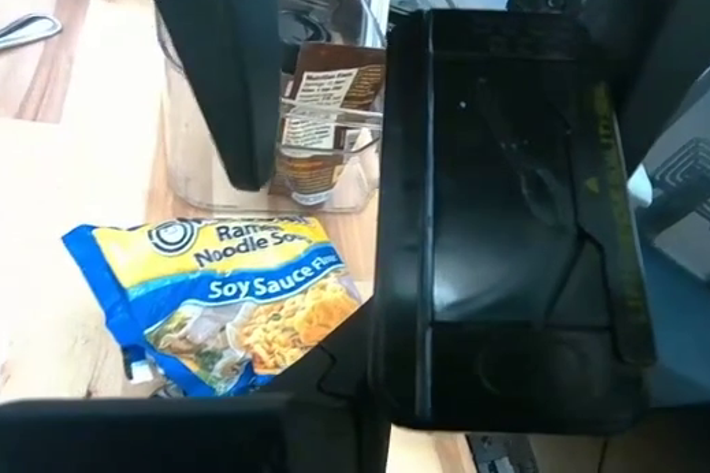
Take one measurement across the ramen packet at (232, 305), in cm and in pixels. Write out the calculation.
True size ≈ 12.1 cm
Edge pixels: (104, 312), (359, 299)
Size in pixels = √((359 - 104)² + (312 - 299)²) = 255 px
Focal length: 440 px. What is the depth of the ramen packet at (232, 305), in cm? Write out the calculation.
Depth = focal length · true size / size in pixels = 440 · 12.1 / 255 = 20.9 cm
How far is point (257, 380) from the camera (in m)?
0.205
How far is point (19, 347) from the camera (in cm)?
20.5
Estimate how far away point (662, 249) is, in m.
1.230
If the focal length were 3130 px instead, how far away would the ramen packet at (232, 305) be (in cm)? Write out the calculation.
Depth = focal length · true size / size in pixels = 3130 · 12.1 / 255 = 148.5 cm
